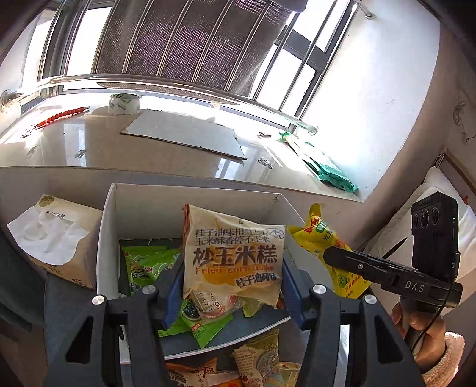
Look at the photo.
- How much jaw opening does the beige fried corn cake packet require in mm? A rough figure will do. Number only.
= 56
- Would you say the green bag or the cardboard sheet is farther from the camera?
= green bag
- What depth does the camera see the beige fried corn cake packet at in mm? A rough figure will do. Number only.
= 101
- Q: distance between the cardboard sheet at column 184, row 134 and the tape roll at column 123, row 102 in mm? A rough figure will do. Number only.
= 204
